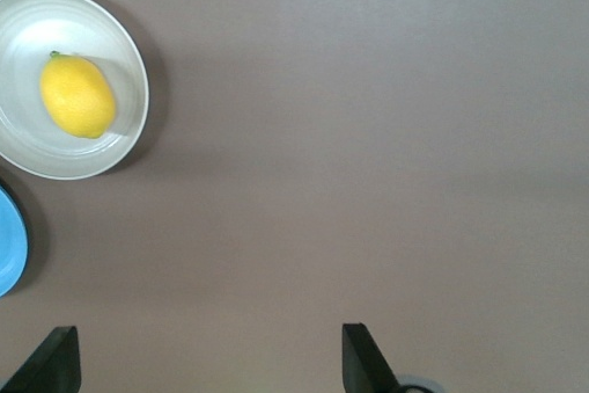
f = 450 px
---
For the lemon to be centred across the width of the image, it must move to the right.
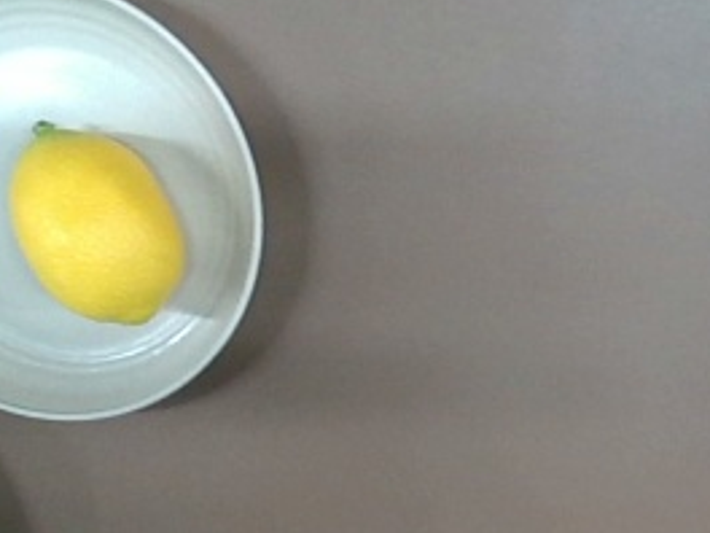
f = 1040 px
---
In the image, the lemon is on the left.
